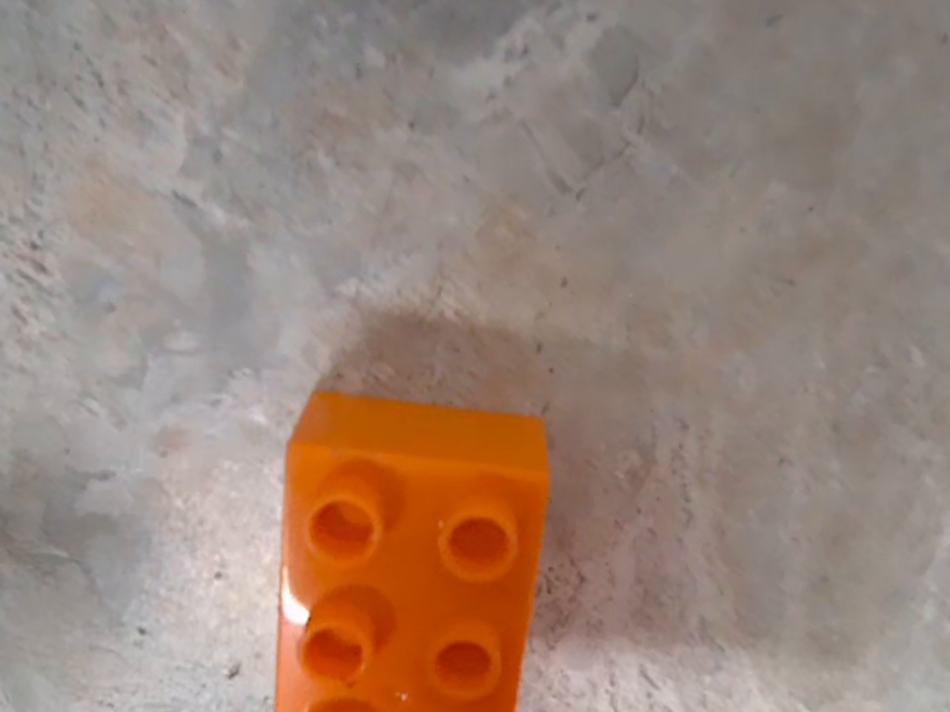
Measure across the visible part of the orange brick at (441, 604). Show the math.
Physical span ≈ 3.0 cm
Edges: (283, 590), (529, 612)
Span in the image = √((529 - 283)² + (612 - 590)²) = 247 px
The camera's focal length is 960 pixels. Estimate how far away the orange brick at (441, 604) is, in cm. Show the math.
Distance = focal length · physical span / span in the image = 960 · 3.0 / 247 = 11.7 cm
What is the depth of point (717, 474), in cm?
14.0
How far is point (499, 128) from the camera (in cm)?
12.3
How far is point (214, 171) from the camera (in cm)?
12.3
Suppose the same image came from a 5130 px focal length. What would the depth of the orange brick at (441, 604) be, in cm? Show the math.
Distance = focal length · physical span / span in the image = 5130 · 3.0 / 247 = 62.3 cm
